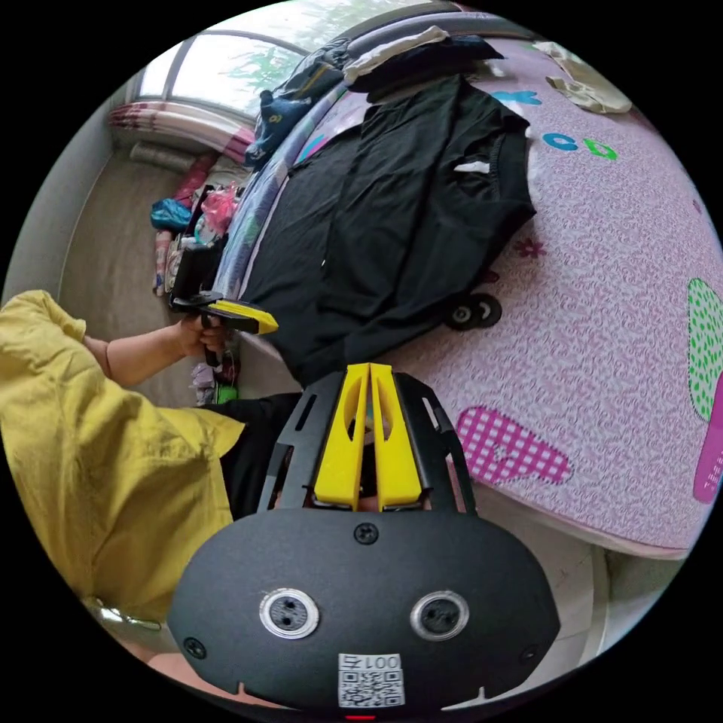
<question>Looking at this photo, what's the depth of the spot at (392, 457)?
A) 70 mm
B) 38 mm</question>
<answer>A</answer>
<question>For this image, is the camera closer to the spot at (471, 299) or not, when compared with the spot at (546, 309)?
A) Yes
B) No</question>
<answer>B</answer>
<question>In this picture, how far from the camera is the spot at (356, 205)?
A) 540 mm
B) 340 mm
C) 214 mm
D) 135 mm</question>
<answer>B</answer>
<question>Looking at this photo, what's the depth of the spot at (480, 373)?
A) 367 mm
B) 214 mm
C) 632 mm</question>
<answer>B</answer>
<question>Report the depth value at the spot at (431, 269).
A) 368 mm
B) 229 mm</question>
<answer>B</answer>
